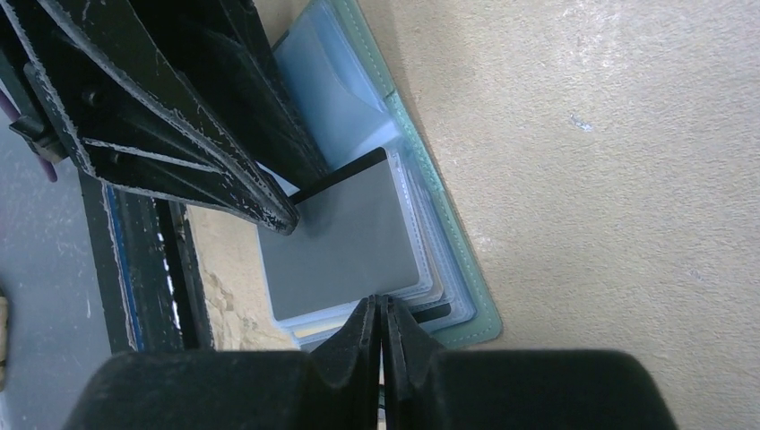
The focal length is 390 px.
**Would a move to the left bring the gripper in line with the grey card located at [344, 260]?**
yes

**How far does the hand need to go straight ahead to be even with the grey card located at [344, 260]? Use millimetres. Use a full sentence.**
Only counting the approach direction, the grey card located at [344, 260] is forward of the fingertip plane by 25 millimetres.

